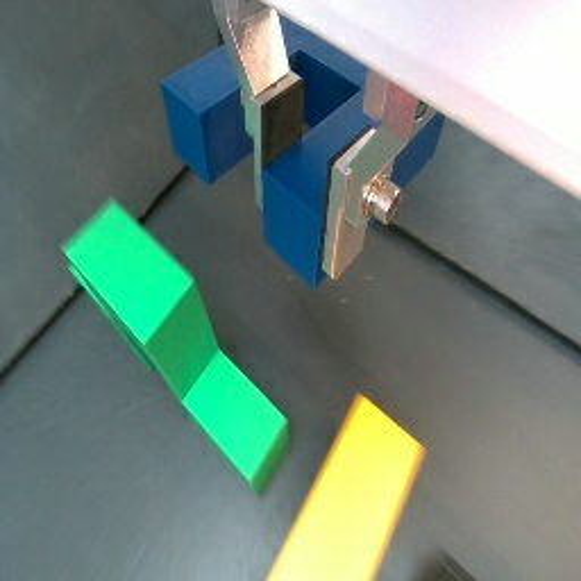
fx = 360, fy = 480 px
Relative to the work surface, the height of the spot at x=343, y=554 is 3.7 cm.
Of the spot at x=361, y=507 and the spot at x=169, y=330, the spot at x=361, y=507 is lower.
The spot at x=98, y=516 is 0.0 cm above the work surface.
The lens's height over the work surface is 23.1 cm.
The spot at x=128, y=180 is 2.4 cm above the work surface.
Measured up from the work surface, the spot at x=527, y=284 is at 1.7 cm.
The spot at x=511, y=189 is 4.5 cm above the work surface.
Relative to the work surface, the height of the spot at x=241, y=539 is 0.0 cm.
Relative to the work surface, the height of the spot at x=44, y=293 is 1.6 cm.
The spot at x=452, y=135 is 5.3 cm above the work surface.
